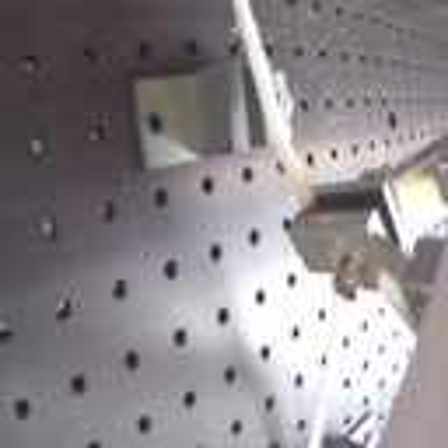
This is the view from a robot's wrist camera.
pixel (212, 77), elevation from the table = 1.8 cm
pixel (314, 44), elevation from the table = 0.0 cm
